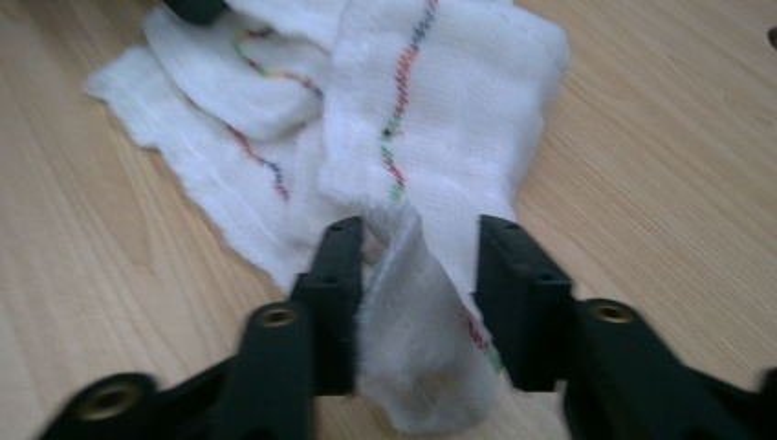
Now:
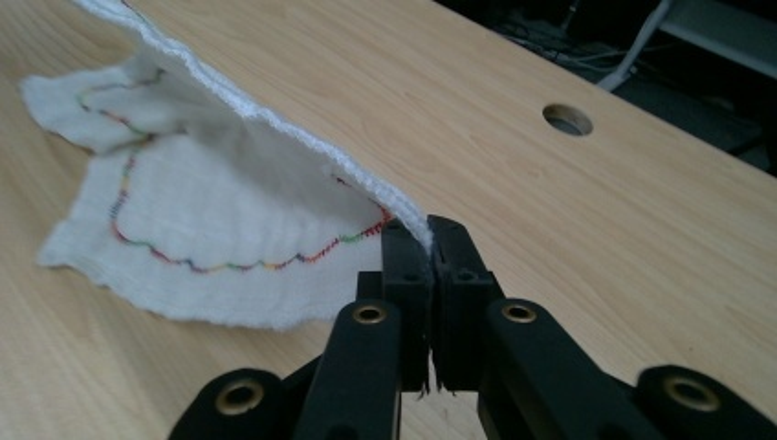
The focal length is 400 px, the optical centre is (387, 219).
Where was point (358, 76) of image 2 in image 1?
out of view
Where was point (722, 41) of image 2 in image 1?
out of view
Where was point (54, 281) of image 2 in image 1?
[105, 177]
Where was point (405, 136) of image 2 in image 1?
[581, 44]
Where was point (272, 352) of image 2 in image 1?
hidden
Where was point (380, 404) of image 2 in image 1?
on the gripper
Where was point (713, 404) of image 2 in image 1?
on the gripper
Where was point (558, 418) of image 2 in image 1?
on the gripper
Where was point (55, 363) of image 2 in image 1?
[102, 299]
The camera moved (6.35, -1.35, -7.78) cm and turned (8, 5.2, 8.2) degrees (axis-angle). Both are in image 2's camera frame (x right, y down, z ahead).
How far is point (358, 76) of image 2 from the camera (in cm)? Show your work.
Match in image 1: out of view, so can't triangulate
Estimated depth ≈ 37.8 cm
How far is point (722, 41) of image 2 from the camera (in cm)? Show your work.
Match in image 1: out of view, so can't triangulate
Estimated depth ≈ 147.3 cm
